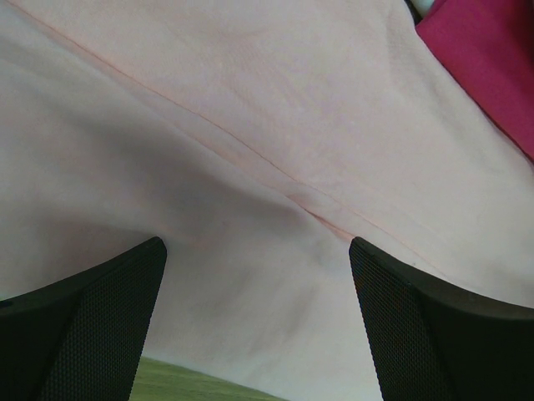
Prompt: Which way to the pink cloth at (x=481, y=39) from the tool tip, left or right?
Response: right

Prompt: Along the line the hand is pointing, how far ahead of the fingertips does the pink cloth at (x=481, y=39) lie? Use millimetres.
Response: 87 millimeters

